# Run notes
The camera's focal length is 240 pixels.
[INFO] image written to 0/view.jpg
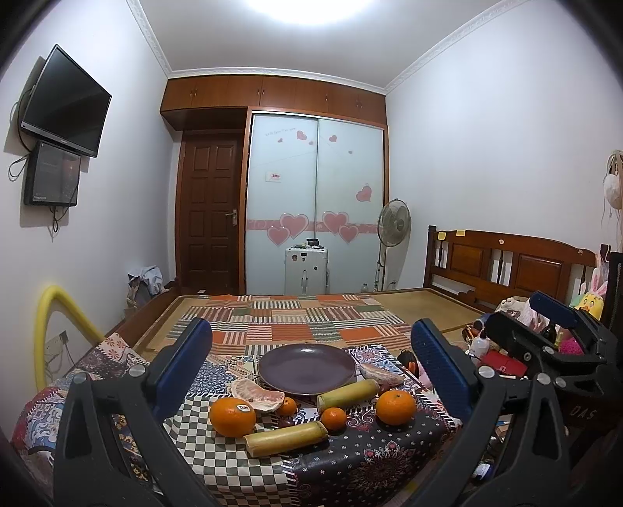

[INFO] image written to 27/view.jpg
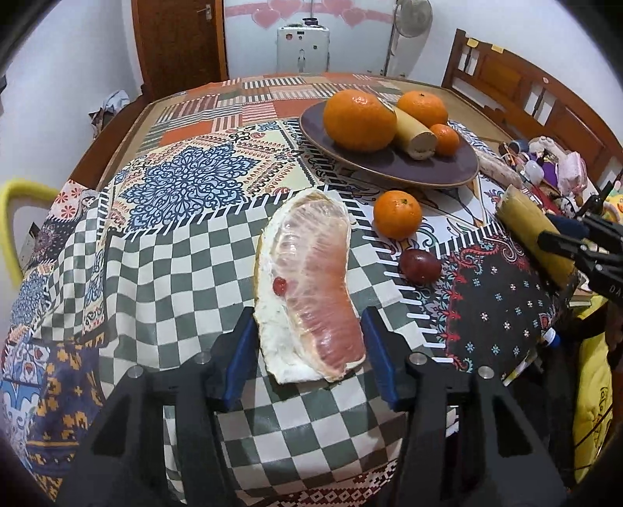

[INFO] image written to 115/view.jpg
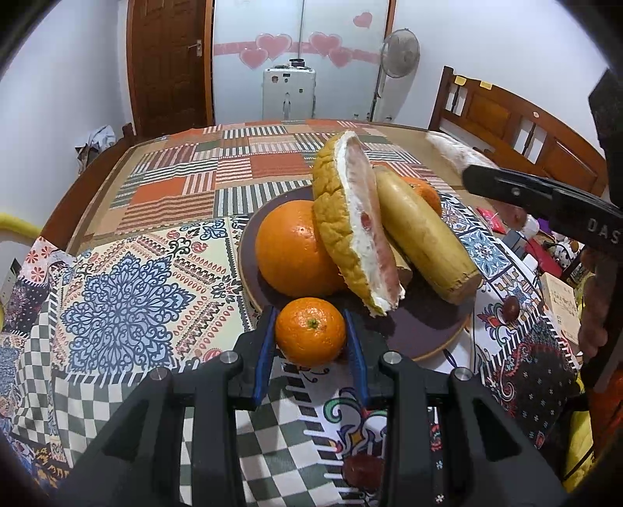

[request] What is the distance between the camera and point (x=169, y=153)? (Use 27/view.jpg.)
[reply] 23 cm, roughly.
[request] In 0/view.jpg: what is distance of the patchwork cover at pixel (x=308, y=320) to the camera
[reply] Roughly 118 cm from the viewpoint.
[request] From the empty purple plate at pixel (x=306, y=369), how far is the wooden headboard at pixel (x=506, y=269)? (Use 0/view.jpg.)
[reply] Around 135 cm.
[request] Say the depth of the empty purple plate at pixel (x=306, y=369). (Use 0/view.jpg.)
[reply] Maybe 45 cm.
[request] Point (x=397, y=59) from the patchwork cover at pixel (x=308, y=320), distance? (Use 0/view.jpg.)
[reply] ~248 cm
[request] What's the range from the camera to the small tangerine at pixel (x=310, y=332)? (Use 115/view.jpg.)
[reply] Maybe 10 cm.
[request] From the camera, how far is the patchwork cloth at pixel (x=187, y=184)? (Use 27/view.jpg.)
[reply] 19 cm from the camera.
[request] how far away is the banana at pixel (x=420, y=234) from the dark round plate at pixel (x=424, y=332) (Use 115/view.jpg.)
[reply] About 7 cm apart.
